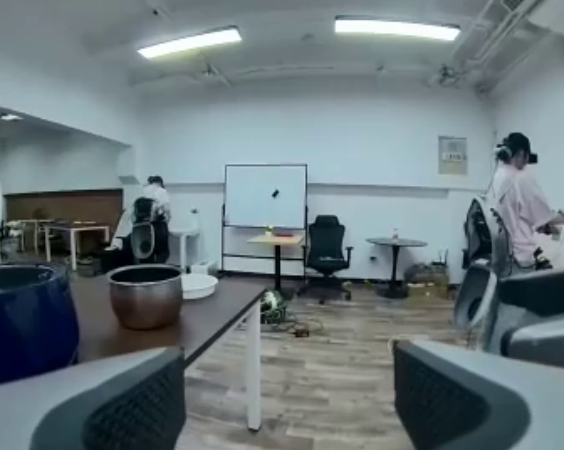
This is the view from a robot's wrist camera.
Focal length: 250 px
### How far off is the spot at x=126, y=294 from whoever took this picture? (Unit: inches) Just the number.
23.0

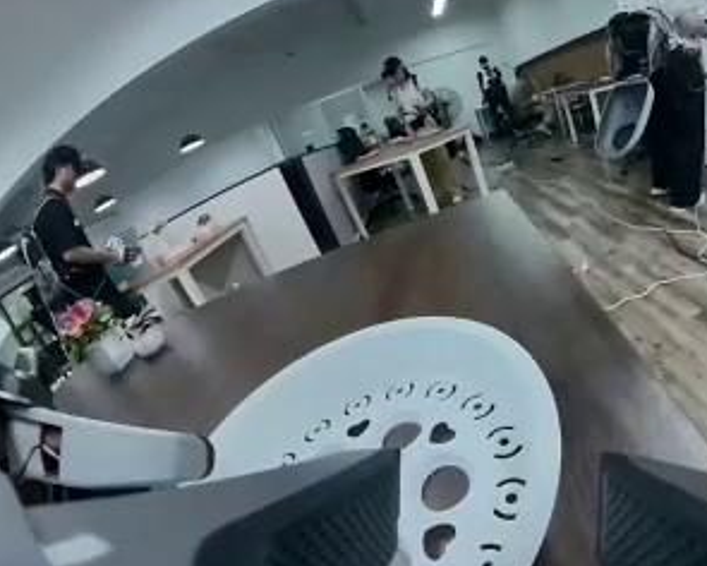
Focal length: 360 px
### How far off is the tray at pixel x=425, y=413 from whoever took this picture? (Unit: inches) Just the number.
8.3

